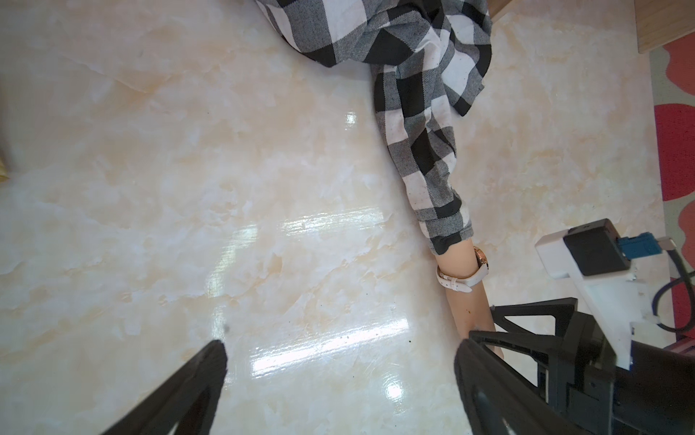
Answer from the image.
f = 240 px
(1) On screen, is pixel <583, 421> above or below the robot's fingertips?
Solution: below
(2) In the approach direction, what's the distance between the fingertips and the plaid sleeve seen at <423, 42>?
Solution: 23.8 cm
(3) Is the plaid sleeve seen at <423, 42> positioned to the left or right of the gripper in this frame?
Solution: right
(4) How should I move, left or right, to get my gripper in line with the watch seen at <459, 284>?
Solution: right
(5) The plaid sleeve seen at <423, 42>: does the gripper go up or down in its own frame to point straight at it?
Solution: up
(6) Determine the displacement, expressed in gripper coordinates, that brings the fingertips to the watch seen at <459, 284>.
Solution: right: 12.6 cm, down: 9.6 cm and forward: 14.2 cm
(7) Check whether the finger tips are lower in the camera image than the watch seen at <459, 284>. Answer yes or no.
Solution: yes
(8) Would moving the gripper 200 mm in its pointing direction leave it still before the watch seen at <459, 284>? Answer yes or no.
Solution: no
